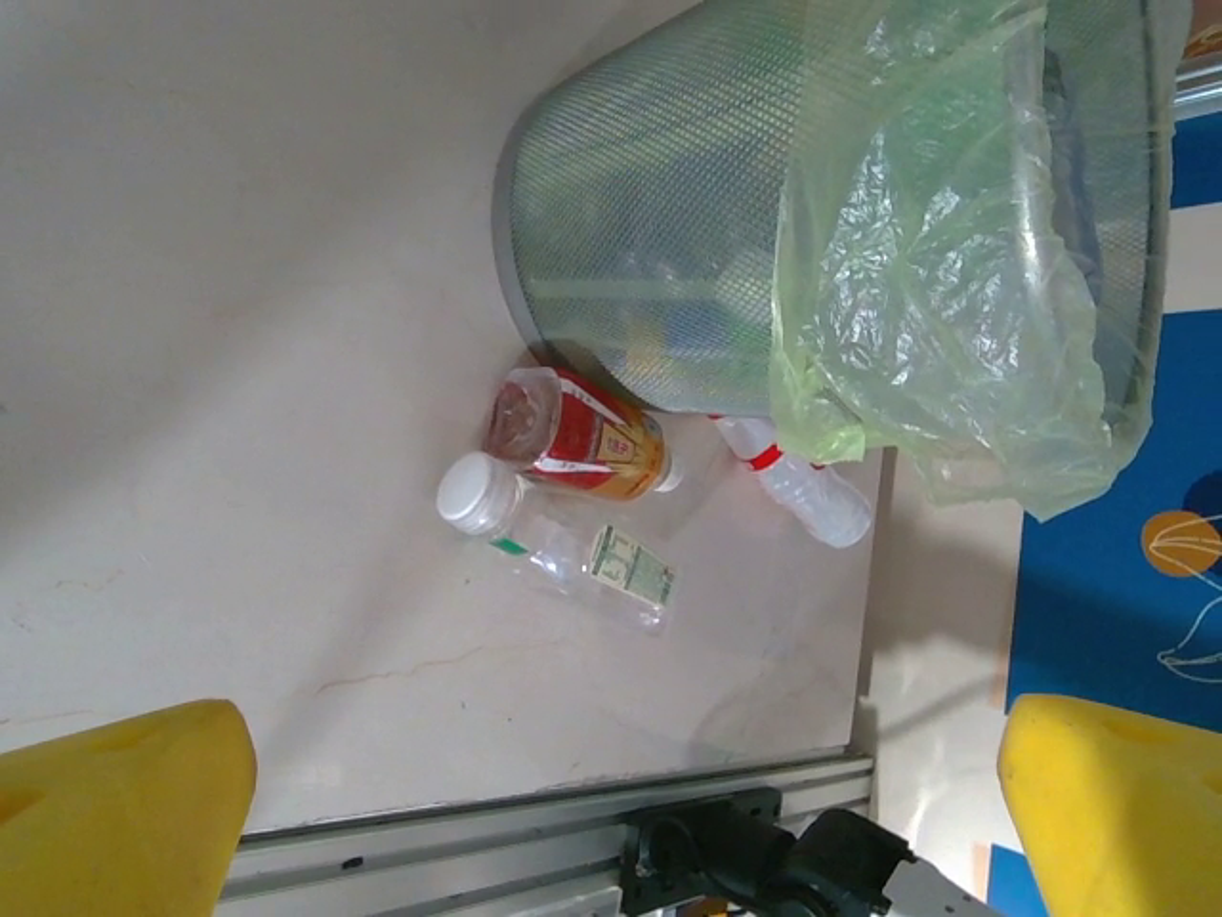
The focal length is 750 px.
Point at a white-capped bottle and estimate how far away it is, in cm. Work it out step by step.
Pixel: (587, 558)
Edges: (537, 578), (582, 502)
Apparent span = √((582 - 537)² + (578 - 502)²) = 88 px
Actual span ≈ 4.8 cm
Depth = focal length × actual span / apparent span = 750 × 4.8 / 88 = 40.9 cm
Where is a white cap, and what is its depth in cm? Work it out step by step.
Pixel: (482, 488)
Edges: (459, 527), (499, 460)
Apparent span = √((499 - 459)² + (527 - 460)²) = 78 px
Actual span ≈ 3.9 cm
Depth = focal length × actual span / apparent span = 750 × 3.9 / 78 = 37.5 cm
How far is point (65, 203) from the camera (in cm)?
27.7
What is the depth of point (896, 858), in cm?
49.4
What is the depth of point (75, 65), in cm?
27.8
